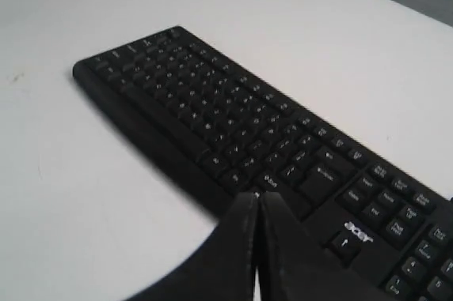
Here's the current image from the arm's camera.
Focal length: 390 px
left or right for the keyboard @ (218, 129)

Left

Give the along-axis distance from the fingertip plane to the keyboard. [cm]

Roughly 23 centimeters

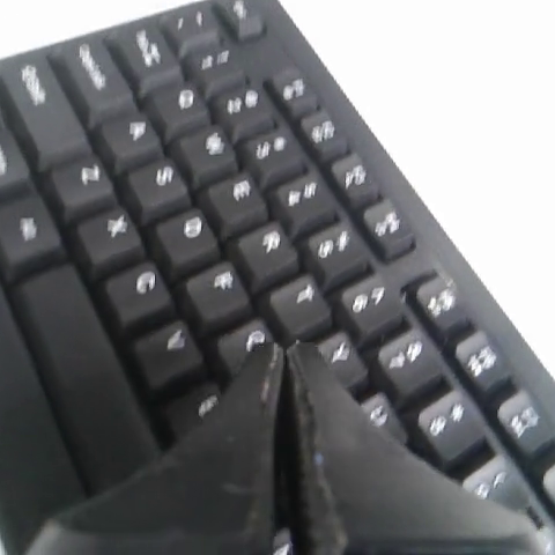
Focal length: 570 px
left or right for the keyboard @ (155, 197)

Left

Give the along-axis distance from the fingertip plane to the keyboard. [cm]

Roughly 6 centimeters

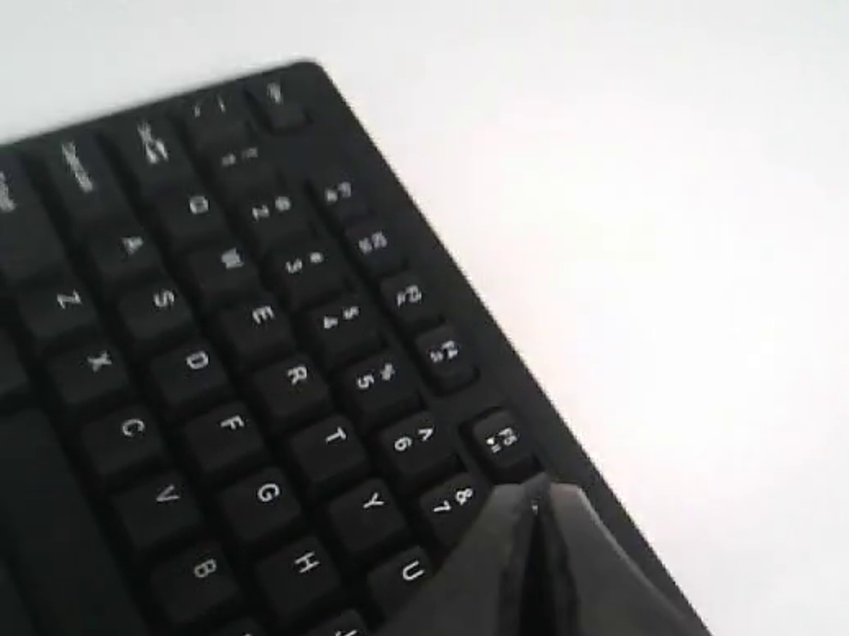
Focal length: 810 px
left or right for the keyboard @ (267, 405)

Left

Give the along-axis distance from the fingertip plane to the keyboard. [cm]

Roughly 8 centimeters

